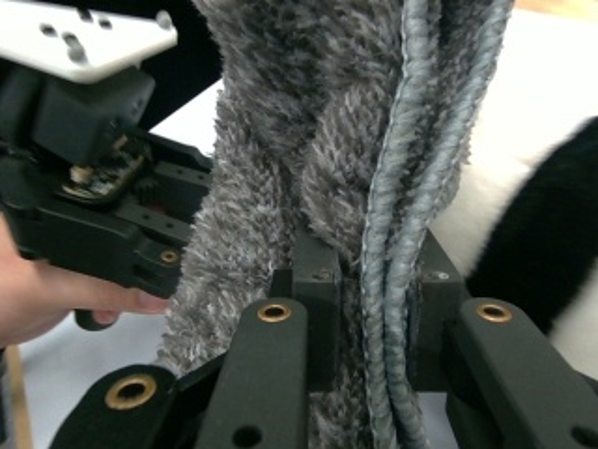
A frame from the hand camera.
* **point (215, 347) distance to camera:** 10.1 centimeters.
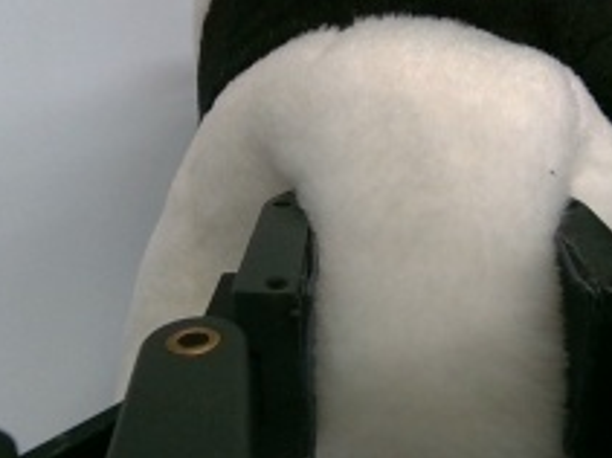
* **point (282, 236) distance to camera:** 8.9 centimeters.
